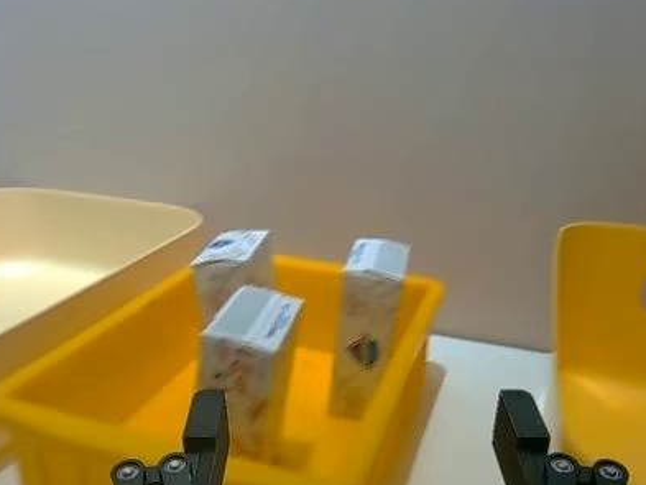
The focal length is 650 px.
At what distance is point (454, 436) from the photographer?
0.397 m

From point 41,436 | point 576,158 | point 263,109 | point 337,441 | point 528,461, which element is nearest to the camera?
point 528,461

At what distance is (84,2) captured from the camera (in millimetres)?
553

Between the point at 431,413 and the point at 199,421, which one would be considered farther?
the point at 431,413

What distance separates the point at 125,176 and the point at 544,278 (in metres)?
0.374

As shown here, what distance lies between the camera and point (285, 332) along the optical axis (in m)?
0.297

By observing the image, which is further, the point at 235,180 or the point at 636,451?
the point at 235,180

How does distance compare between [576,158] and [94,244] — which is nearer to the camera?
[576,158]

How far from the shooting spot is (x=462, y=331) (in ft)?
1.733

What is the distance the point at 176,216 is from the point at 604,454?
385 mm

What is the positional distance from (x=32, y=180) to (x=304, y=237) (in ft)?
0.940

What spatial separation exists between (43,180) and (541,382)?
487 mm

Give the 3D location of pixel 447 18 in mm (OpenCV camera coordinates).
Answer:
(88, -157, 462)

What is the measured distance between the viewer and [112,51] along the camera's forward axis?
559 millimetres

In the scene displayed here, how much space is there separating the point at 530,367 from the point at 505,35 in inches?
9.50

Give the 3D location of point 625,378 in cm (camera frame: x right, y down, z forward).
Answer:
(21.3, 9.6, 44.7)

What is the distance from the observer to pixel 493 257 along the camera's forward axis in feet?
1.645

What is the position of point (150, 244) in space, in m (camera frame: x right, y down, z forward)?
(-0.157, 0.002, 0.590)

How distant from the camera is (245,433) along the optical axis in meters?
0.295

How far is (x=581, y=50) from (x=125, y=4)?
0.356 metres

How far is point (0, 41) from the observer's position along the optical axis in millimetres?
593

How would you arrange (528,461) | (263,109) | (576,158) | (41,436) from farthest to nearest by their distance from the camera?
(263,109)
(576,158)
(41,436)
(528,461)

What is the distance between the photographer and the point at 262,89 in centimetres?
52.4
